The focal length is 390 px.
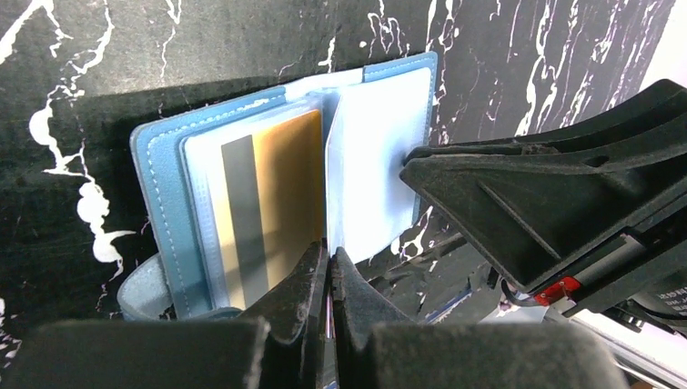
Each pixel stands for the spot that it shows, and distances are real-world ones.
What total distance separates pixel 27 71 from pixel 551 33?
0.323 m

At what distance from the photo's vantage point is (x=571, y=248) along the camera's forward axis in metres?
0.170

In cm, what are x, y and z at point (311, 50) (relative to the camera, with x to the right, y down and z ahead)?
(-1.2, -5.6, 15.3)

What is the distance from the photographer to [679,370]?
2.055ft

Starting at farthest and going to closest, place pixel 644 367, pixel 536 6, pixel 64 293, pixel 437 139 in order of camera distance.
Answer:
pixel 644 367 → pixel 536 6 → pixel 437 139 → pixel 64 293

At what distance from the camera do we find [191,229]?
0.428 feet

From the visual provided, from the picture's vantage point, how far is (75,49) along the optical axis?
101mm

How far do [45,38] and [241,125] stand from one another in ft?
0.183

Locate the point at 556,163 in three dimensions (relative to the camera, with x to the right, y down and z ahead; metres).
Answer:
(0.088, -0.013, 0.164)

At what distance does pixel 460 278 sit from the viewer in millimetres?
359

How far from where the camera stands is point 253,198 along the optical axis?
0.474ft

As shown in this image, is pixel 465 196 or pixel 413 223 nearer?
pixel 465 196

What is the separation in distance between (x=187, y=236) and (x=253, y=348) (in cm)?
10.4

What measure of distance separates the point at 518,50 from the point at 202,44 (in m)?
0.226

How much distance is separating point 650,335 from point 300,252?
2.468 feet

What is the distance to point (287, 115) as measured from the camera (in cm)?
14.4

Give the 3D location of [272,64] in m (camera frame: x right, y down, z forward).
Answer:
(-0.026, -0.047, 0.143)

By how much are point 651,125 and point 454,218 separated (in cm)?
9.1

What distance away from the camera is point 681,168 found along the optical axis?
14.6 centimetres

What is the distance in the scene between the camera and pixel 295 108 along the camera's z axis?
0.479ft

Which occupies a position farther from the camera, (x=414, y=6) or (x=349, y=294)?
(x=414, y=6)

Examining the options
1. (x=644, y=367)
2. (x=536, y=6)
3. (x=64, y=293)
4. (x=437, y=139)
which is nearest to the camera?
(x=64, y=293)
